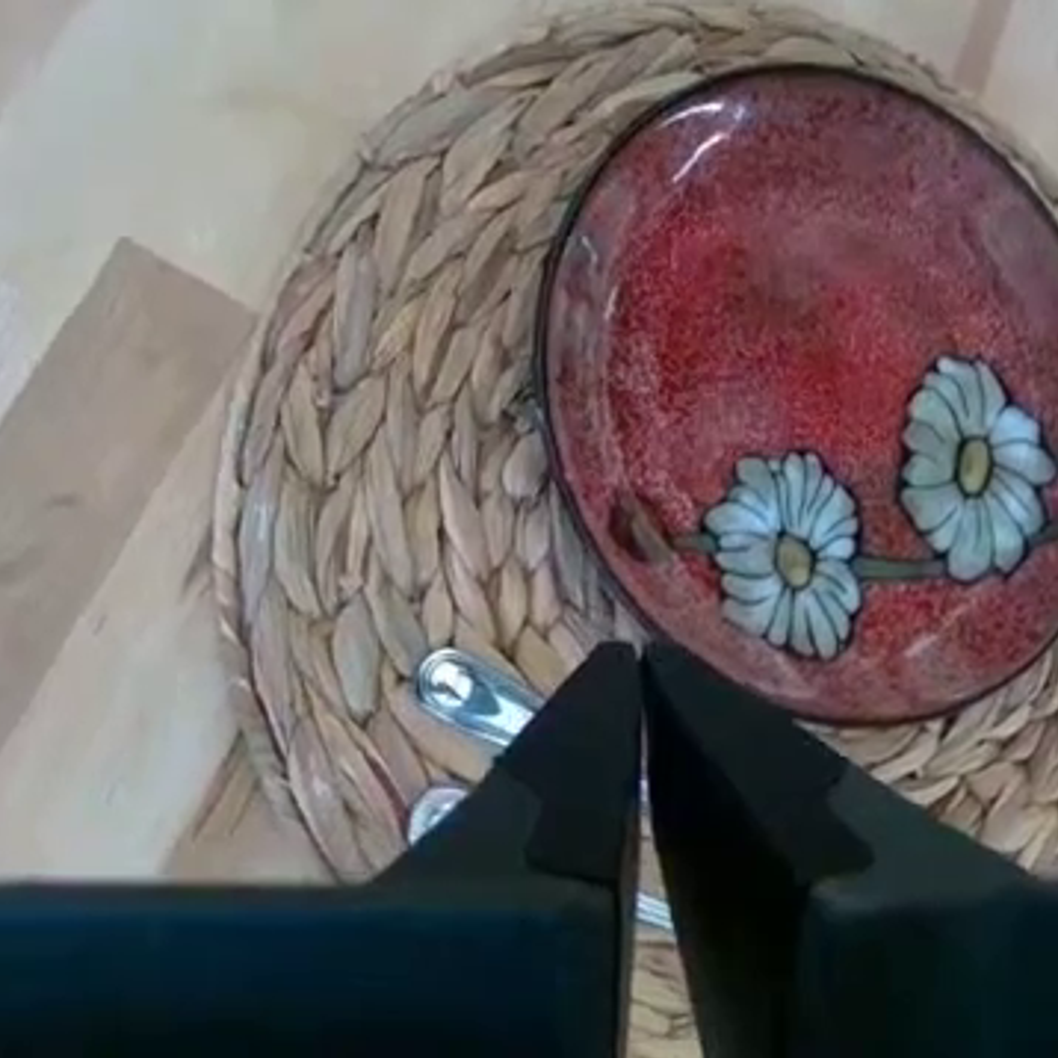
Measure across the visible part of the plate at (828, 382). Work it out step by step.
Actual span ≈ 21.1 cm
Edges: (679, 98), (976, 693)
Apparent span = sqrt((976 - 679)^2 + (693 - 98)^2) = 665 px
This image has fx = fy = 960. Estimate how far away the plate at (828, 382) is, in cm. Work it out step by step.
Distance = focal length * actual span / apparent span = 960 * 21.1 / 665 = 30.5 cm
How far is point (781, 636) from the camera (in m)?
0.292
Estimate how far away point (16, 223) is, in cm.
26.1
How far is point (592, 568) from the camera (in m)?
0.293
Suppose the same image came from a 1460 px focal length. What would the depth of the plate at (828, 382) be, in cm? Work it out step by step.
Distance = focal length * actual span / apparent span = 1460 * 21.1 / 665 = 46.3 cm
